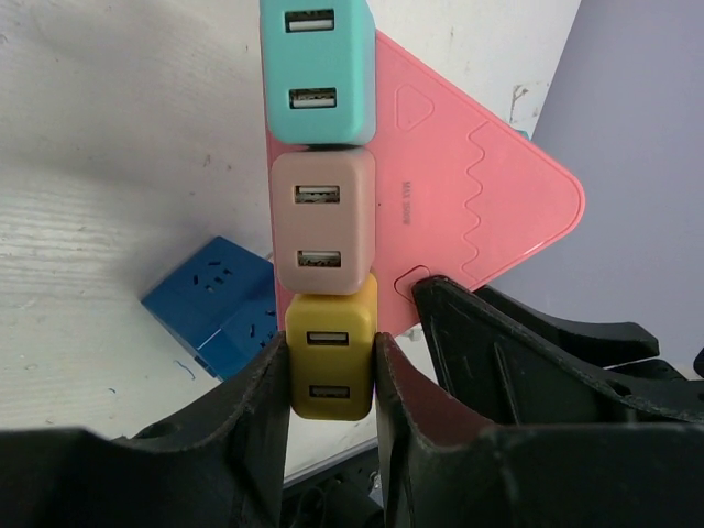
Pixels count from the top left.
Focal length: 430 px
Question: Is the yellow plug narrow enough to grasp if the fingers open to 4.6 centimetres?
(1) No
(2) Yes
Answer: (2)

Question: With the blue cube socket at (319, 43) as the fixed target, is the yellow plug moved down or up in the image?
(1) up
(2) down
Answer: (1)

